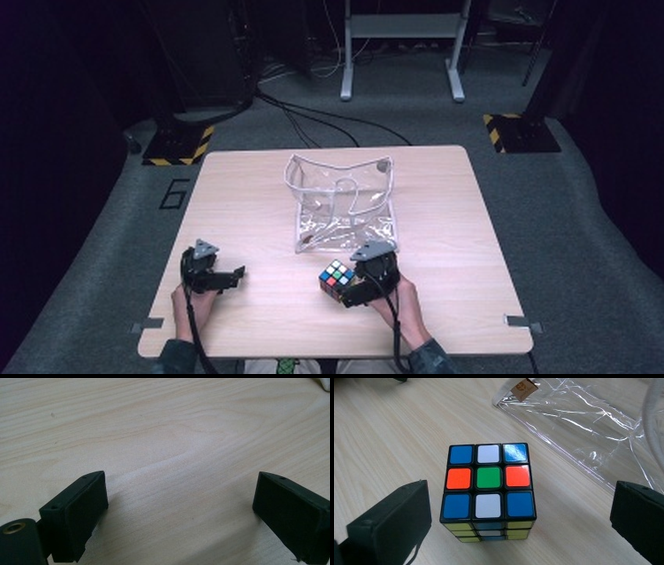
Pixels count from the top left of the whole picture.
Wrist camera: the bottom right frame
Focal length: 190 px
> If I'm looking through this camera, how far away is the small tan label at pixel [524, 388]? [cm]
21.1
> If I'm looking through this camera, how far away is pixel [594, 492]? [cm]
17.6
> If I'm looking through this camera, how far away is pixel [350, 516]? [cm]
17.2
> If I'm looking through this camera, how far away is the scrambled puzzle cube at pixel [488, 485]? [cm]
12.0
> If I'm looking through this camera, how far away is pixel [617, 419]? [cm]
22.4
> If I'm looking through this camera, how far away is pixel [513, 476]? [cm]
12.3
